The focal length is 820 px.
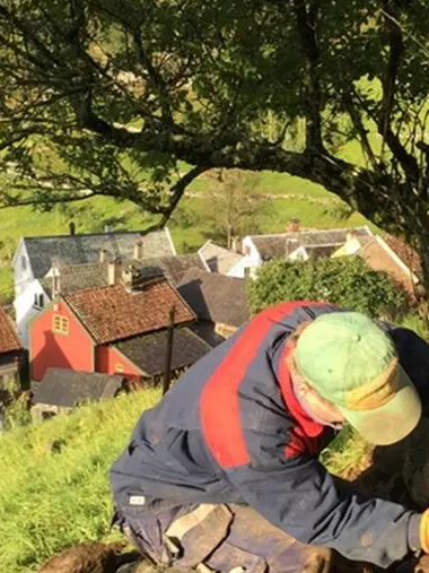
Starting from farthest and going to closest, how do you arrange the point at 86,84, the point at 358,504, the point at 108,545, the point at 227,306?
1. the point at 227,306
2. the point at 86,84
3. the point at 108,545
4. the point at 358,504

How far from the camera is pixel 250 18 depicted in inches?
255

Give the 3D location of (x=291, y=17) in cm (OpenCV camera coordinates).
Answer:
(60, -210, 649)

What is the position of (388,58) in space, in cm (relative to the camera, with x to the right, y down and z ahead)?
(136, -178, 648)

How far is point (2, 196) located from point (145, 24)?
6.08 ft

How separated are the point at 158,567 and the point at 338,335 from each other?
1.75 meters

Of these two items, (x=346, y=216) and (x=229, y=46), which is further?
(x=346, y=216)

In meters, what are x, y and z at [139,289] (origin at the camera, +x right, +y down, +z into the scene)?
(-3.67, 0.17, 40.36)

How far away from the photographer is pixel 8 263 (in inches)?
2649

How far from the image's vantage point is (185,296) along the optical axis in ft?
152

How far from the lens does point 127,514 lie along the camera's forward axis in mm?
4101

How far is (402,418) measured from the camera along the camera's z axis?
10.1 feet

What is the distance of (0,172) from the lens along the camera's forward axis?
691 cm

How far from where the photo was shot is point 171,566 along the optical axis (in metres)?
3.96

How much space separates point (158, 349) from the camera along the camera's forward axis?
37.8m

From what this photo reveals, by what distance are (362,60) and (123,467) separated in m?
4.07

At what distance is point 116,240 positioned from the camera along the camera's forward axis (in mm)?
54844

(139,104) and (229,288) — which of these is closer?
(139,104)

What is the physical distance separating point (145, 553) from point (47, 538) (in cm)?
154

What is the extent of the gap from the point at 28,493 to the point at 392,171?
4.23 meters

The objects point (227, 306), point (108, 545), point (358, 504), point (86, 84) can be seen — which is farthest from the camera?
point (227, 306)

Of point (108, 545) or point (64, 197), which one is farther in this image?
point (64, 197)

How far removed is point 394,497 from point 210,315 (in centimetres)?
4077
